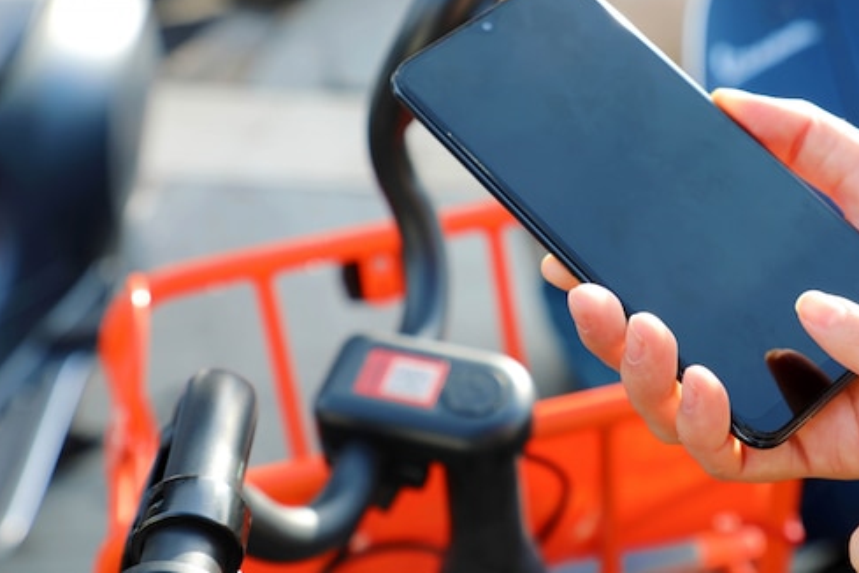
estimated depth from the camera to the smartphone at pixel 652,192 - 22 in
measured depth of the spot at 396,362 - 23 in
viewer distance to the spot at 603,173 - 22 in
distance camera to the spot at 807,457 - 22 in
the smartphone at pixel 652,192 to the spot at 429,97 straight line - 3 in
